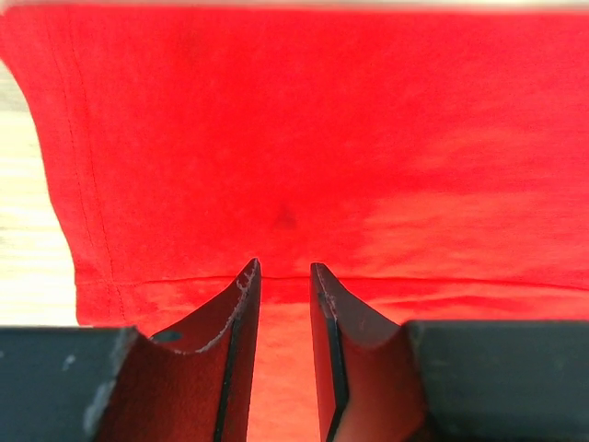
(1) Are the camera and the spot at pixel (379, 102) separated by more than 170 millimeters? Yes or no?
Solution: No
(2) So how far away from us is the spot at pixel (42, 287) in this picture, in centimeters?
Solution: 18.3 centimeters, roughly.
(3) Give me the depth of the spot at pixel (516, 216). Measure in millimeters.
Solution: Roughly 161 millimeters.
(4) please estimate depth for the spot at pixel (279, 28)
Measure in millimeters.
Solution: Estimated at 127 millimeters.
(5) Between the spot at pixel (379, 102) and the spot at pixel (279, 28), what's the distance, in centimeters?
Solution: Around 4.6 centimeters, point to point.
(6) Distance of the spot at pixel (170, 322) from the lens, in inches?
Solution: It's 7.6 inches away.
